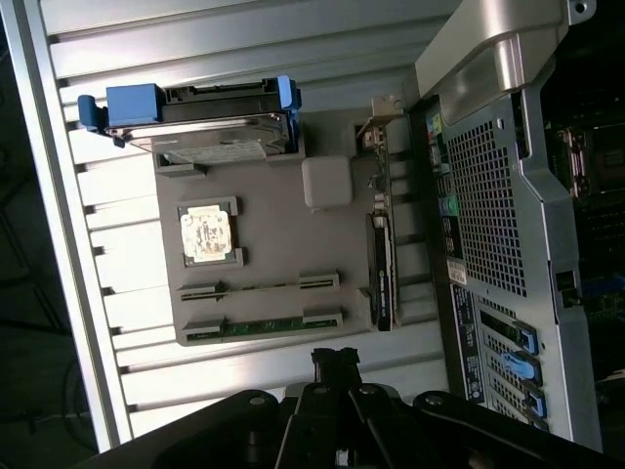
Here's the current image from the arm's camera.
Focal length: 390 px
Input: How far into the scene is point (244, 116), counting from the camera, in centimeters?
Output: I'd estimate 20.9 centimeters.
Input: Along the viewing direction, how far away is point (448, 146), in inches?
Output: I'd say 12.1 inches.
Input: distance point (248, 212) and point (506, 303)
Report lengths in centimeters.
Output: approx 22.5 centimeters
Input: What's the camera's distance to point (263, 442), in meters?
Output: The depth is 0.097 meters.
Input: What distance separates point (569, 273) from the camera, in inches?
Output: 8.0 inches, roughly.
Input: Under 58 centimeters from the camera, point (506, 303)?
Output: Yes.
